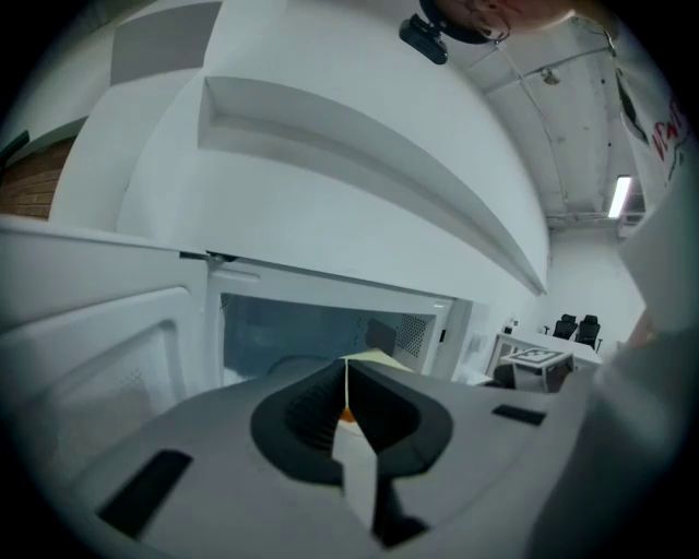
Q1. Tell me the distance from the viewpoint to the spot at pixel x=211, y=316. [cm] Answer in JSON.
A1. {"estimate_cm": 11.4}

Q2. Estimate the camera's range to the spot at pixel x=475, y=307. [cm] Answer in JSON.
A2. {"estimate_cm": 23.3}

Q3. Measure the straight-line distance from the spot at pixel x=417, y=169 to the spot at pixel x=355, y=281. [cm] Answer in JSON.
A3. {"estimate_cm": 62.9}

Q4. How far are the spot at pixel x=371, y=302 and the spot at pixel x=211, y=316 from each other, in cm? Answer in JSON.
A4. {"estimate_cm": 15.7}

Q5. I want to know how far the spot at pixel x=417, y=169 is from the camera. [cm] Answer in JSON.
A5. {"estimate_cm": 54.5}

